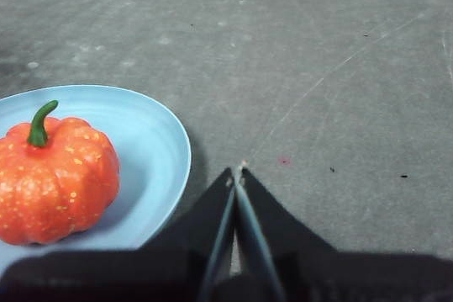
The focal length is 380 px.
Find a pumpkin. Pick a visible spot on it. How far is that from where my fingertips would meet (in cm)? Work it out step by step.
Where the fingertips would meet: pixel (235, 177), depth ≈ 13.4 cm
Pumpkin: pixel (44, 178), depth ≈ 21.1 cm
Ahead = object depth - fingertip depth = 21.1 - 13.4 = 7.7 cm
Right of the fingertips ≈ -10.6 cm
Down from the fingertips ≈ 1.5 cm
Total distance = sqrt(ahead^2 + right^2 + down^2) = sqrt(7.7^2 + (-10.6)^2 + 1.5^2) = 13.2 cm
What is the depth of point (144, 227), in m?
0.250
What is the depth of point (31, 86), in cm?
38.4
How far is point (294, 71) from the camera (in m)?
0.411
